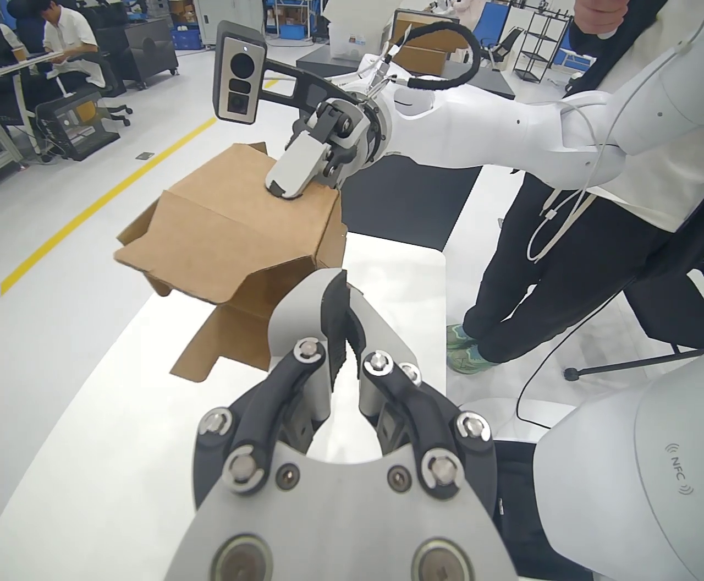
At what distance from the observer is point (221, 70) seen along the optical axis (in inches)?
8.22

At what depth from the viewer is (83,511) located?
31.6cm

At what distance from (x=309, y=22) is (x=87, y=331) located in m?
6.84

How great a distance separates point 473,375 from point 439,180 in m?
0.88

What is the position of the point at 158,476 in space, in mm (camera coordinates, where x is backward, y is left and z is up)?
(-353, 264, -258)

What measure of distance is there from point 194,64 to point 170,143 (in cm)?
297.0

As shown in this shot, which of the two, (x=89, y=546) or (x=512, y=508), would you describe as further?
(x=512, y=508)

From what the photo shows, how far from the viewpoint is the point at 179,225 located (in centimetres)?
13.9

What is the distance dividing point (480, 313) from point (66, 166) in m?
3.22

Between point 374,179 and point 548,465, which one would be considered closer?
point 548,465

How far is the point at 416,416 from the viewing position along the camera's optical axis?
70mm

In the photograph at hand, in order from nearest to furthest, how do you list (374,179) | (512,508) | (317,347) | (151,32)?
(317,347) < (512,508) < (374,179) < (151,32)

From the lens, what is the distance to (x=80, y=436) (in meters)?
0.37

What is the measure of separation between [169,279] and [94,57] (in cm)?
360.2

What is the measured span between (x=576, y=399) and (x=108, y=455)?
165.5 centimetres

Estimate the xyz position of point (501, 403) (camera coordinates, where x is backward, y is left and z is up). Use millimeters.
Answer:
(-784, -481, -334)

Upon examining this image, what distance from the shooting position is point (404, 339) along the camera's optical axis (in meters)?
0.50

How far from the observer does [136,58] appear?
286.8 cm

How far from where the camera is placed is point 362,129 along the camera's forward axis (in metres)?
0.21

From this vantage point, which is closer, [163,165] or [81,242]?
[81,242]

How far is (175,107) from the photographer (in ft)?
9.24

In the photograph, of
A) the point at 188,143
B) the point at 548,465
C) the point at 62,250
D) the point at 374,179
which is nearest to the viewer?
the point at 548,465

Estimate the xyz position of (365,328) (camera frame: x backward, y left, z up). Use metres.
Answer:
(-0.103, -0.009, -0.013)
